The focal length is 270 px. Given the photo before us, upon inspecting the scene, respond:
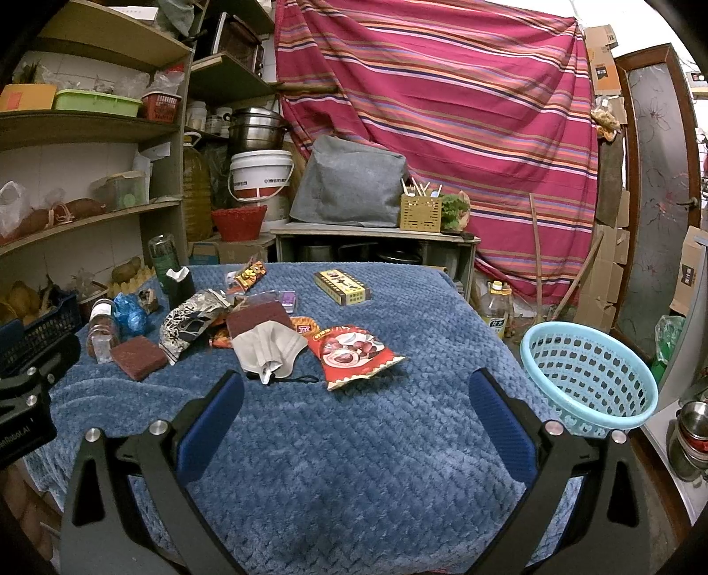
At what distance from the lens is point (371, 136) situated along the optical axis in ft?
3.88

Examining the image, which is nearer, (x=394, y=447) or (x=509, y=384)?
(x=394, y=447)

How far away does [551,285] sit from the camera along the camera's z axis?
4.363 feet

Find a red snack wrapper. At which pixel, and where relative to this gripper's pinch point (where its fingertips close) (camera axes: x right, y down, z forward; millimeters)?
(355, 354), offset (-1, 32, 161)

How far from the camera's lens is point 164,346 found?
0.29m

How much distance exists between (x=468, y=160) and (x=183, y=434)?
1.44 m

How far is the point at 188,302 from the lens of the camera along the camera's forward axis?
34.4cm

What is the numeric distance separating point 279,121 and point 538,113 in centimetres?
138.8

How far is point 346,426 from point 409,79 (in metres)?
1.43

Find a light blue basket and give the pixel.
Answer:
(588,375)

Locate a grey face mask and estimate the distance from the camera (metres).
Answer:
(270, 348), 0.286 metres

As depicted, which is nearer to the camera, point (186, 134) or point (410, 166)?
point (186, 134)

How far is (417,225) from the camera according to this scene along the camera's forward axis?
967 mm

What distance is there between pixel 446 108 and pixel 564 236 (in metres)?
0.99

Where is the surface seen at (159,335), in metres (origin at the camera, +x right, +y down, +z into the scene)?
(-0.304, 0.070, 0.339)

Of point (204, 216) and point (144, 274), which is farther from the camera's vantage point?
point (204, 216)

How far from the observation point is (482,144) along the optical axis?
3.719 ft

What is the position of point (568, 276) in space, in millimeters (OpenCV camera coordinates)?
(1318, -87, 1304)

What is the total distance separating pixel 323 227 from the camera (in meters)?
1.02

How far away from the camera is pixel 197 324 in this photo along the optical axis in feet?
1.01
